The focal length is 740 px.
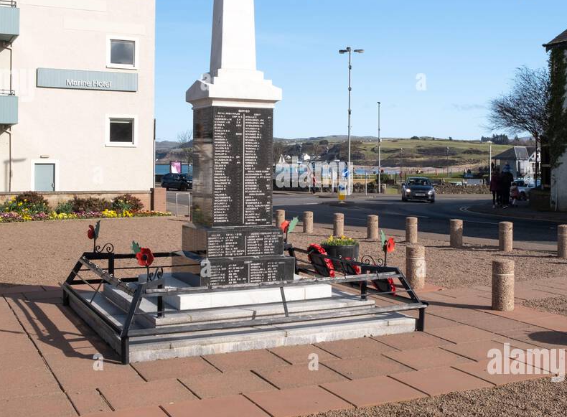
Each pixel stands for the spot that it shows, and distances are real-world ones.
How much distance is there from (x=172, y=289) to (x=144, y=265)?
1129 millimetres

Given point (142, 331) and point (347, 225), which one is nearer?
point (142, 331)

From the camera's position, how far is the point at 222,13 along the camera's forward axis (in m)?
10.3

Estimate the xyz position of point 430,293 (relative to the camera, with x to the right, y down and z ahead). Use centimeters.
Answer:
(246, 141, 1228)

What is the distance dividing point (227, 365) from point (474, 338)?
3.20 meters

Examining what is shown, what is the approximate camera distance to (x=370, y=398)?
679 cm

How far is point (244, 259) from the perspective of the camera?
32.7ft

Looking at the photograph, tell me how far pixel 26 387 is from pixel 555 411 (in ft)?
16.0

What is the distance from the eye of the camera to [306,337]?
884 centimetres

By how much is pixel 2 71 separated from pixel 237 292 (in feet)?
79.2

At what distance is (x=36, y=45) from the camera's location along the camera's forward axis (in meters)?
30.5

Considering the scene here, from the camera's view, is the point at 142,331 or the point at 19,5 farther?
the point at 19,5

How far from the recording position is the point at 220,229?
32.5 feet

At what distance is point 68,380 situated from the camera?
7409 mm

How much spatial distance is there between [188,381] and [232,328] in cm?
136

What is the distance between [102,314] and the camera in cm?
940

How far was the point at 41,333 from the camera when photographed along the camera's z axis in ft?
30.9

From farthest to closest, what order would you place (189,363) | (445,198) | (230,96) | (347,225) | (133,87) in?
1. (445,198)
2. (133,87)
3. (347,225)
4. (230,96)
5. (189,363)

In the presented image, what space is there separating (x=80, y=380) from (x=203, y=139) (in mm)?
4018

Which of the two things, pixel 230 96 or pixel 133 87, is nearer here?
pixel 230 96

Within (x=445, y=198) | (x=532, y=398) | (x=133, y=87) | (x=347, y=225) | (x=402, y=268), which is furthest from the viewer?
(x=445, y=198)

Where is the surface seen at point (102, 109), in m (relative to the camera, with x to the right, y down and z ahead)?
(-7.57, -4.14, 31.38)

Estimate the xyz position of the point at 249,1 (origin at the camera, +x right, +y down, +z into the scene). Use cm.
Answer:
(-47, -290, 1040)
